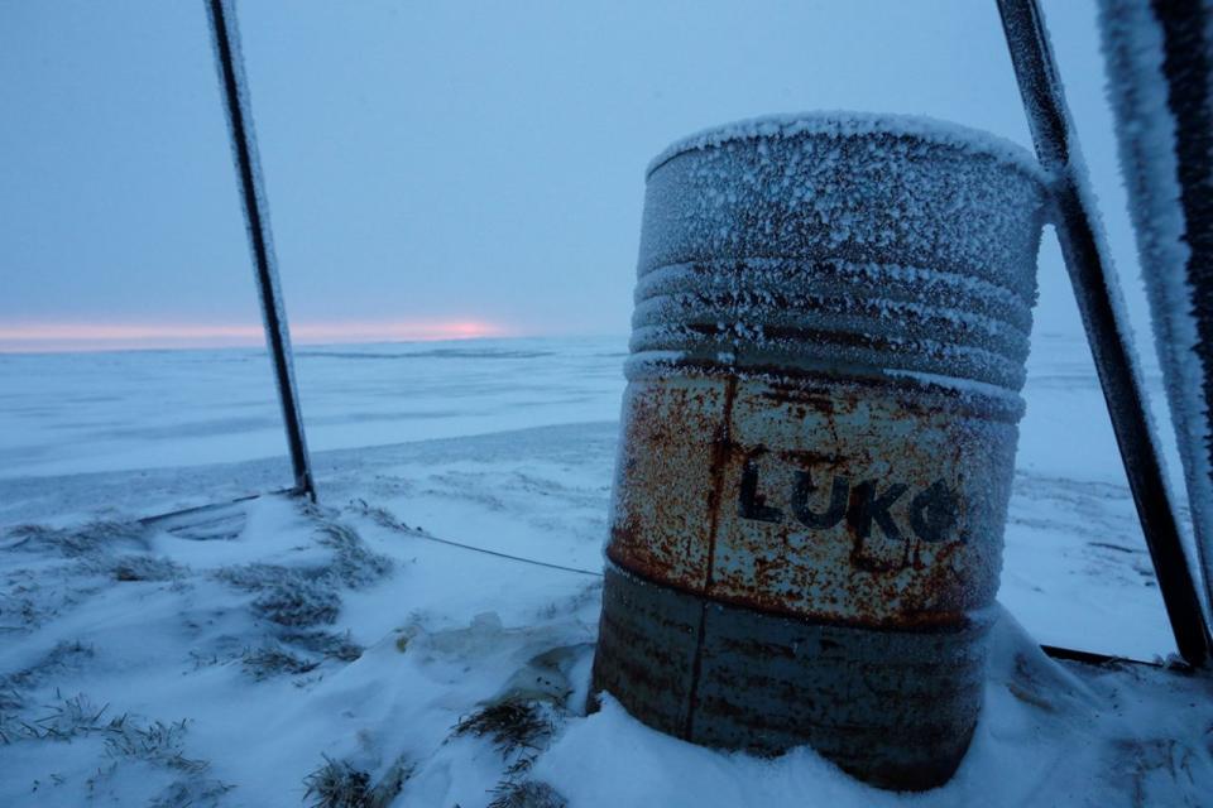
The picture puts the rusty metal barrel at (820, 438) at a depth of 0.958 metres.
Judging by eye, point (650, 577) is 1.074 metres from the camera.
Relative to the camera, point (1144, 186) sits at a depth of 0.655 metres.
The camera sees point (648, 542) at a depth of 1.075 metres.
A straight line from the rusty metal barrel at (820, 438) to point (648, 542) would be 0.291 metres long.
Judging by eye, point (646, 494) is 1.086 metres from the camera.
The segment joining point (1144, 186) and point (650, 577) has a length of 0.737 metres.
